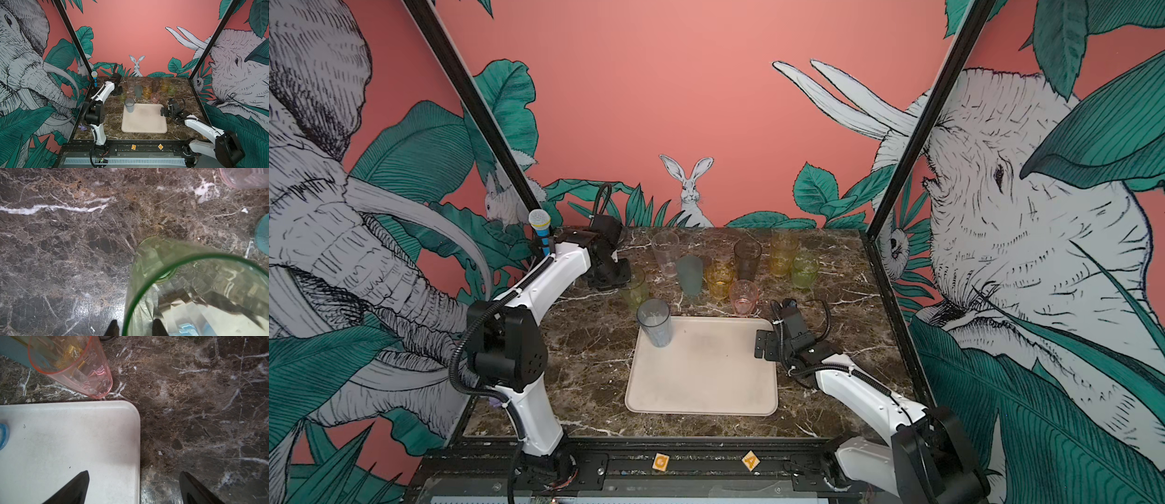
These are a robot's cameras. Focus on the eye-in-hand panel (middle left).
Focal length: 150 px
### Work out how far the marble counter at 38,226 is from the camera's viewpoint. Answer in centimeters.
19.6

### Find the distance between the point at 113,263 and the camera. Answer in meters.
0.211

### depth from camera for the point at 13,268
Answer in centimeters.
20.7

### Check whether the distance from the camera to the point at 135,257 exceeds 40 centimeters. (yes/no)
no

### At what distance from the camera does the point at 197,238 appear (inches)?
8.2

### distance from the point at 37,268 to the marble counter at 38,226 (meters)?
0.053

